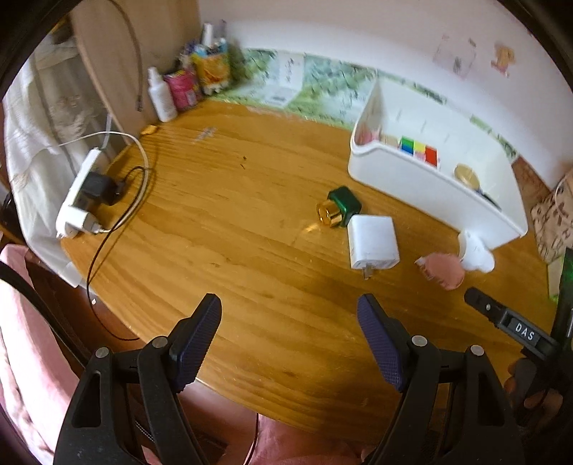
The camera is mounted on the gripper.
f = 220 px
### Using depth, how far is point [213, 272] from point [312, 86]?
17.0 inches

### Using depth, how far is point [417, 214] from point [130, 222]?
16.7 inches

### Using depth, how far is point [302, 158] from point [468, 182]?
10.8 inches

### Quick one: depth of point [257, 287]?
9.2 inches

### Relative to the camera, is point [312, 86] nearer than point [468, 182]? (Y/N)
N

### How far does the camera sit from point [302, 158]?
12.5 inches

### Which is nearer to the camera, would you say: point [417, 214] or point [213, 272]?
point [213, 272]

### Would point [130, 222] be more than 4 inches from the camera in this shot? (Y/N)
Y

